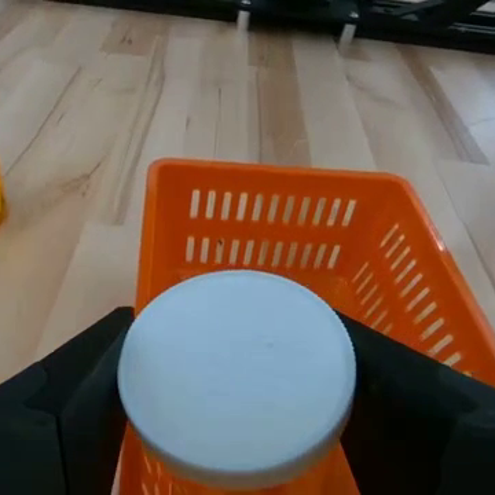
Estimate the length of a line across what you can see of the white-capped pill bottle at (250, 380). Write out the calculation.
Actual span ~ 4.3 cm
Endpoints: (117, 380), (355, 380)
Apparent span = 355 - 117 = 238 px
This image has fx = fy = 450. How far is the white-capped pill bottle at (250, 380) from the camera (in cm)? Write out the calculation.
Distance = focal length * actual span / apparent span = 450 * 4.3 / 238 = 8.1 cm
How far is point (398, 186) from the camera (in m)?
0.188
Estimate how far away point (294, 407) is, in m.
0.076
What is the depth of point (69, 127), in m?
0.302
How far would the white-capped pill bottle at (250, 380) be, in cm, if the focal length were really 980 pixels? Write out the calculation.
Distance = focal length * actual span / apparent span = 980 * 4.3 / 238 = 17.7 cm
